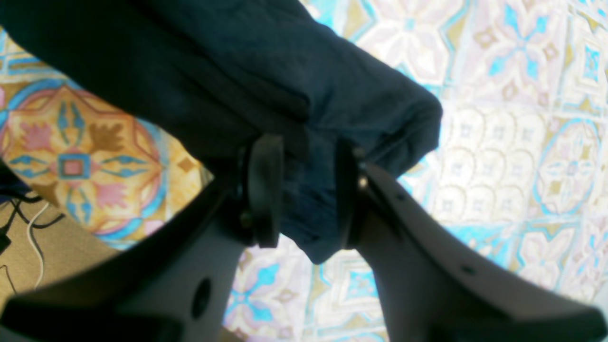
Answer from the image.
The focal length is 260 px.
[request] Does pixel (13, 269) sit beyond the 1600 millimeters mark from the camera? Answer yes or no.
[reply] No.
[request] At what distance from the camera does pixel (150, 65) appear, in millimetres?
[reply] 119 millimeters.
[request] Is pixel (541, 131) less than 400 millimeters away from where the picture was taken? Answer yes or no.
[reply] Yes.
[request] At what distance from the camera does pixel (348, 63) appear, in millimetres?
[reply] 137 millimeters.
